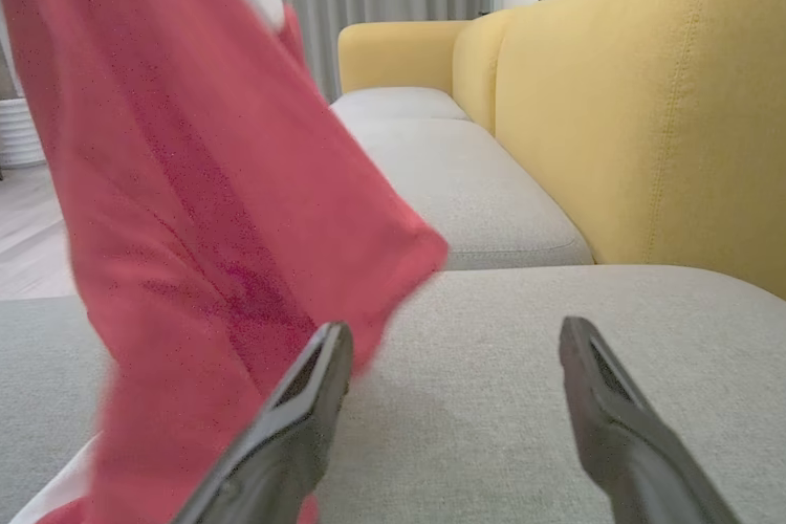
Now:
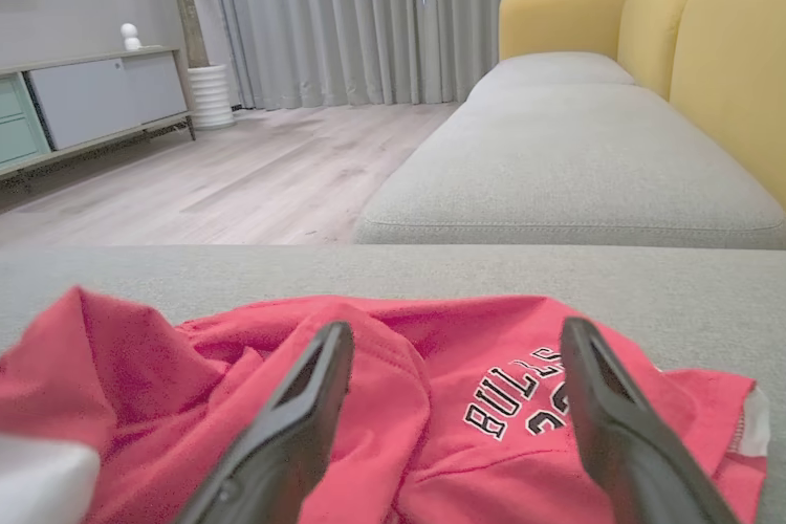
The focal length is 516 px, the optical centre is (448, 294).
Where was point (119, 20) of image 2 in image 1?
out of view
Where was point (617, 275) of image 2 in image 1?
[417, 299]
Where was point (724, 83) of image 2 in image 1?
[532, 119]
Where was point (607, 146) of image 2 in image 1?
[428, 178]
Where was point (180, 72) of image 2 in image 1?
out of view
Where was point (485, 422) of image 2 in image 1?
hidden
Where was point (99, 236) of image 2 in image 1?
out of view
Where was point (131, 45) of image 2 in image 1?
out of view
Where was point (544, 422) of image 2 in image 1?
hidden
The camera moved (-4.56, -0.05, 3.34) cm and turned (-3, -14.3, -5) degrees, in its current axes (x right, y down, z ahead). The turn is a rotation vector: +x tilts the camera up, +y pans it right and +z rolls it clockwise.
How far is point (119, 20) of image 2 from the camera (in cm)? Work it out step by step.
Same point in image 1: out of view, so can't triangulate
Depth by eye ≈ 279.0 cm
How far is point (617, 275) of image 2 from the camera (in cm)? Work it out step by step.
Same point in image 1: (417, 299)
Lens distortion: small
Without the rotation = (417, 299) rotated by (3, 14.3, 5) degrees = (548, 275)
Parallax in x = 548 − 617 = -69 px
Pixels from centre = 548 − 448 = 100 px
Depth = (focal length × move right − pixels from centre × move ahead) ÷ parallax = (516 × (-4.56) − 100 × 3.34) ÷ (-69) = (-2352.96 − 334) ÷ (-69) = -2686.96 ÷ (-69) = 38.9 cm
